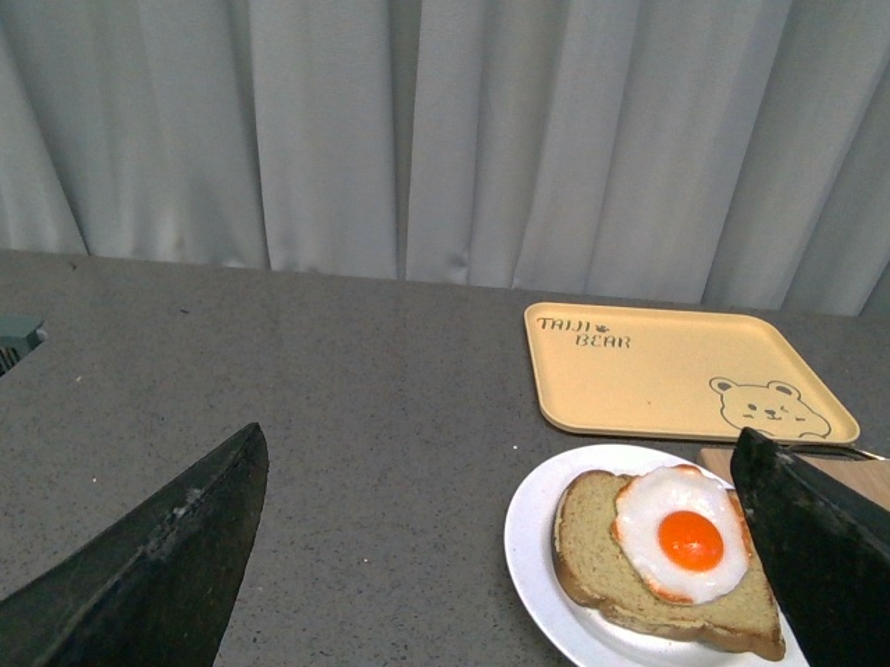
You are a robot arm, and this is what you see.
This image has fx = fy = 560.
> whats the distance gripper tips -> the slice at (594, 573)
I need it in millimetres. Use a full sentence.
From the end effector fingertips to the slice at (594, 573) it is 285 mm.
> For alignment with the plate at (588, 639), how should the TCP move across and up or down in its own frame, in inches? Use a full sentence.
It's 3.0 in to the right and 10.1 in down in the gripper's frame.
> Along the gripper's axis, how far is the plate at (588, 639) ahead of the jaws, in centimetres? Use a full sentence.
Depth-wise, along the approach, the plate at (588, 639) lies in front of the fingers by 11.9 cm.
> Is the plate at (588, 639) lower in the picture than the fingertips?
Yes.
